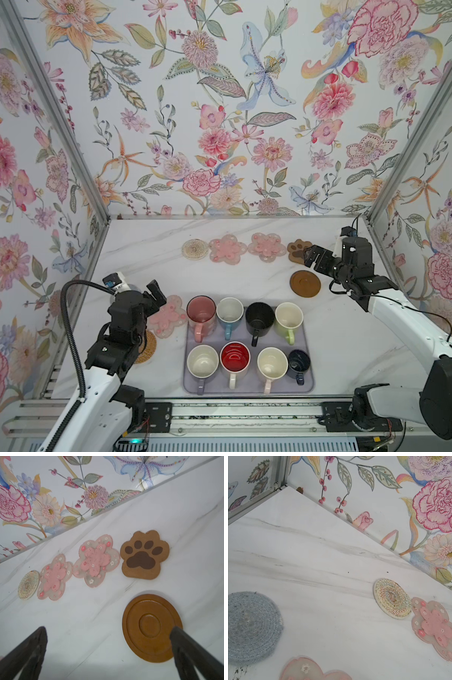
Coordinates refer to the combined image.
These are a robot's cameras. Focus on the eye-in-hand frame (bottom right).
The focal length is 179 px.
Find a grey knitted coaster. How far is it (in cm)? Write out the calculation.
Location: (242, 627)
Edge pixels: (231, 664), (253, 592)
Apparent size = √((253 - 231)² + (664 - 592)²) = 75 px
Real size ≈ 10.8 cm
Distance = focal length × real size / apparent size = 179 × 10.8 / 75 = 25.8 cm
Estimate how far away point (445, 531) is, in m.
0.512
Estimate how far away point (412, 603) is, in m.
0.450
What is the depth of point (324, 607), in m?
0.339
